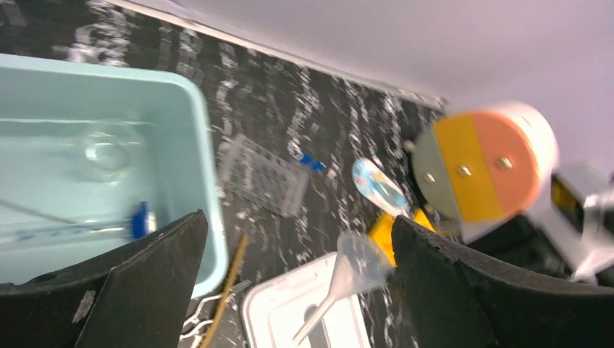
[request] Give me the range from the camera to the spot at x=358, y=150. In millimetres, please. Digits only.
[reply] 657
[request] the spot at x=443, y=105 or the spot at x=384, y=96 nearer to camera
[reply] spot at x=384, y=96
[request] Find out if the spot at x=587, y=211 is farther than 400 mm from the camera
Answer yes or no.
[reply] no
[request] How much farther off is the spot at x=496, y=127 than the spot at x=95, y=279? In millimetres, please. Digits only.
[reply] 506
[request] What is the distance between the camera and the spot at x=132, y=239? In millimetres, please. Digits only.
[reply] 376
